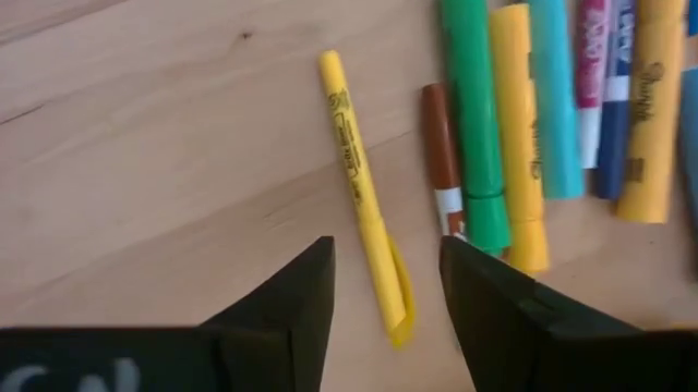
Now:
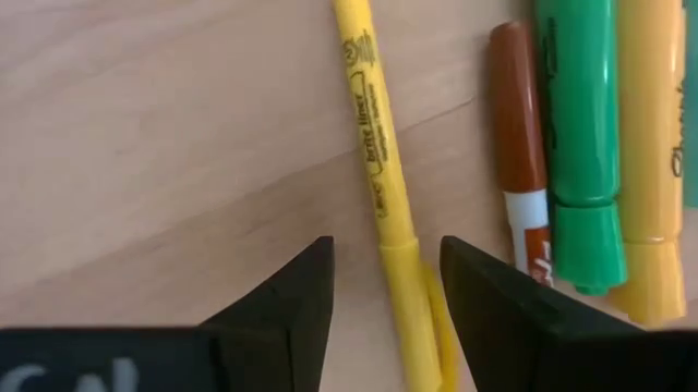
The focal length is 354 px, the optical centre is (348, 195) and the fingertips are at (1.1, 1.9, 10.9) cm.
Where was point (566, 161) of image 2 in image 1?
[471, 170]
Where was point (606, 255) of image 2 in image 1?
[499, 229]
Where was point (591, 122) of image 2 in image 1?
[483, 145]
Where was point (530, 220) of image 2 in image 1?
[451, 207]
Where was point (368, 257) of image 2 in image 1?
[351, 232]
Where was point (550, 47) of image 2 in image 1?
[456, 98]
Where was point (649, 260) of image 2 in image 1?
[525, 232]
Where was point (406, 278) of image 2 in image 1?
[377, 247]
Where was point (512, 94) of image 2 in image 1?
[434, 128]
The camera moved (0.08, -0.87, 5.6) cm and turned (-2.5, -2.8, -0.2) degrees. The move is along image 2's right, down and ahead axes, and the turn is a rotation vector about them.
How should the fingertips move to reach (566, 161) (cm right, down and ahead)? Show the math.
Same point in image 1: (471, 170)
Lens distortion: small
Without the rotation = (471, 170) rotated by (2.5, 2.8, 0.2) degrees = (491, 154)
Shift in x = 491 - 566 = -75 px
Pixels from centre = 491 - 348 = 143 px
Depth = (focal length * move right - pixels from centre * move ahead) / shift = (354 * 0.08 - 143 * 5.6) / (-75) = (28.32 - 800.8) / (-75) = -772.48 / (-75) = 10.3 cm
Right of the camera = (x - centre x) * depth / focal length = (566 - 348) * 10.3 / 354 = 6.3 cm
Down from the camera = (y - centre y) * depth / focal length = (161 - 195) * 10.3 / 354 = -1.0 cm
Offset = (right, down, depth) - fingertips = (6.3, -1.0, 10.3) - (1.1, 1.9, 10.9) = (5.2, -2.9, -0.6) cm
Would the fingertips close on that exact spot? no
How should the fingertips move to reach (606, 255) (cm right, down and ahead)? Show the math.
Same point in image 1: (499, 229)
Lens distortion: small
Without the rotation = (499, 229) rotated by (2.5, 2.8, 0.2) degrees = (519, 215)
Shift in x = 519 - 606 = -87 px
Pixels from centre = 519 - 348 = 171 px
Depth = (focal length * move right - pixels from centre * move ahead) / shift = (354 * 0.08 - 171 * 5.6) / (-87) = (28.32 - 957.6) / (-87) = -929.28 / (-87) = 10.7 cm
Right of the camera = (x - centre x) * depth / focal length = (606 - 348) * 10.7 / 354 = 7.8 cm
Down from the camera = (y - centre y) * depth / focal length = (255 - 195) * 10.7 / 354 = 1.8 cm
Offset = (right, down, depth) - fingertips = (7.8, 1.8, 10.7) - (1.1, 1.9, 10.9) = (6.7, -0.1, -0.2) cm
Would the fingertips close on that exact spot? no
